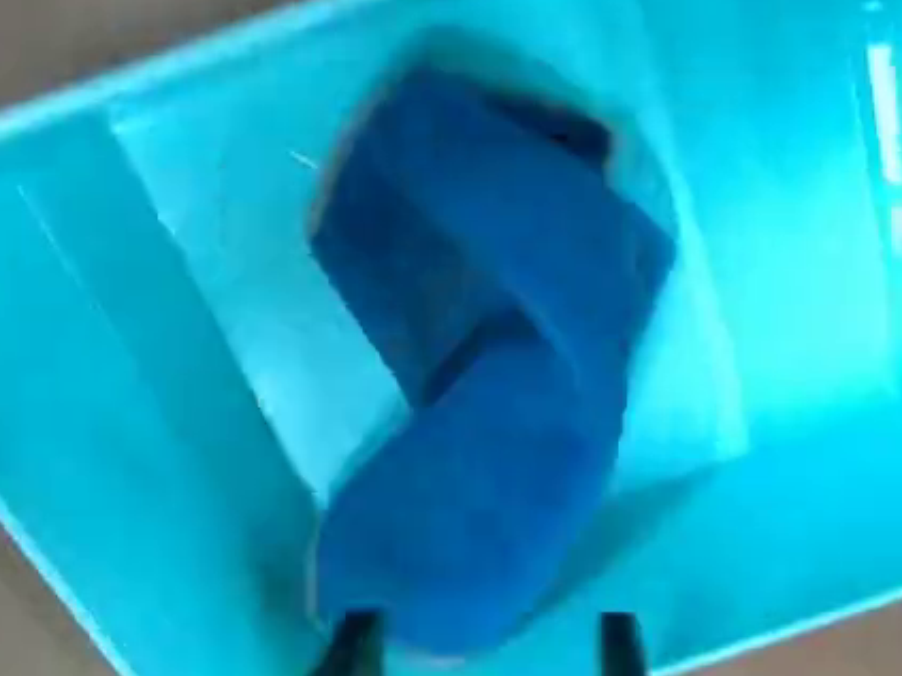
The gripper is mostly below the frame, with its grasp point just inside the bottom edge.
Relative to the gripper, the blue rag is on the left.
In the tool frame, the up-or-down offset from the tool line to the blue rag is 3.3 in up.
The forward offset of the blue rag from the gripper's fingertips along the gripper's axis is 5.5 in.
